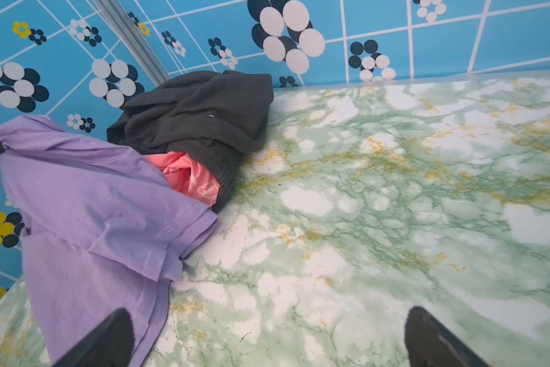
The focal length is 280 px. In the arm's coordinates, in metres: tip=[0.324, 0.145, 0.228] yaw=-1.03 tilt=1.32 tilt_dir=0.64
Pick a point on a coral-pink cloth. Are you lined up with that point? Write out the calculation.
Coral-pink cloth: pixel (190, 178)
Where the gripper would land, going straight down: below the picture
Offset right in the picture ≈ -0.174 m
Offset up in the picture ≈ 0.257 m
Picture right, in the arm's axes = (cos(yaw), sin(yaw)) = (cos(-1.03), sin(-1.03)) = (0.515, -0.857)
Picture up, in the arm's axes = (-sin(yaw), cos(yaw)) = (0.857, 0.515)
Move = offset right × picture right + offset up × picture up = -0.174 × (0.515, -0.857) + 0.257 × (0.857, 0.515) = (0.131, 0.281) m
New position = tip + move = (0.324, 0.145) + (0.131, 0.281) = (0.455, 0.426) m
Distance to move = √(0.131² + 0.281²) = 0.310 m
Lined up (within 0.02 m)? 0.310 ≥ 0.02, so no
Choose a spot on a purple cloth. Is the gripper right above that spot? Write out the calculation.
Purple cloth: pixel (112, 229)
Where the gripper would land, going straight down: below the picture
Offset right in the picture ≈ -0.249 m
Offset up in the picture ≈ 0.172 m
Picture right, in the arm's axes = (cos(yaw), sin(yaw)) = (cos(-1.03), sin(-1.03)) = (0.515, -0.857)
Picture up, in the arm's axes = (-sin(yaw), cos(yaw)) = (0.857, 0.515)
Move = offset right × picture right + offset up × picture up = -0.249 × (0.515, -0.857) + 0.172 × (0.857, 0.515) = (0.019, 0.302) m
New position = tip + move = (0.324, 0.145) + (0.019, 0.302) = (0.343, 0.447) m
Distance to move = √(0.019² + 0.302²) = 0.303 m
Lined up (within 0.02 m)? 0.303 ≥ 0.02, so no
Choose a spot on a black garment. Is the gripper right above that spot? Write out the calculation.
Black garment: pixel (201, 115)
Where the gripper would land, going straight down: below the picture
Offset right in the picture ≈ -0.159 m
Offset up in the picture ≈ 0.366 m
Picture right, in the arm's axes = (cos(yaw), sin(yaw)) = (cos(-1.03), sin(-1.03)) = (0.515, -0.857)
Picture up, in the arm's axes = (-sin(yaw), cos(yaw)) = (0.857, 0.515)
Move = offset right × picture right + offset up × picture up = -0.159 × (0.515, -0.857) + 0.366 × (0.857, 0.515) = (0.232, 0.325) m
New position = tip + move = (0.324, 0.145) + (0.232, 0.325) = (0.556, 0.470) m
Distance to move = √(0.232² + 0.325²) = 0.399 m
Lined up (within 0.02 m)? 0.399 ≥ 0.02, so no
